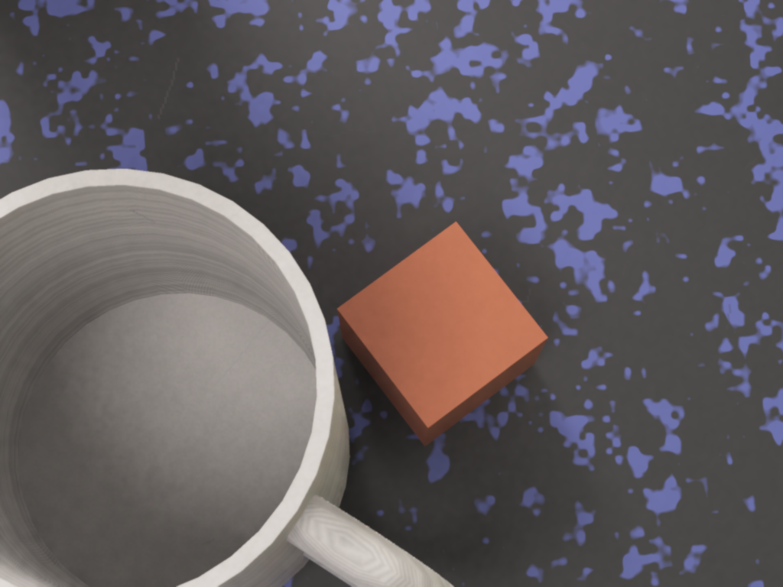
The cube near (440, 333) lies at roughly 0.322 m from the camera.
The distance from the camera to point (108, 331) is 0.351 m.
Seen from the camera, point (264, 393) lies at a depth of 0.348 m.
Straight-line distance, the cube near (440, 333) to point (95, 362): 0.084 m.
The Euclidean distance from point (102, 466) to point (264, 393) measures 0.041 m.
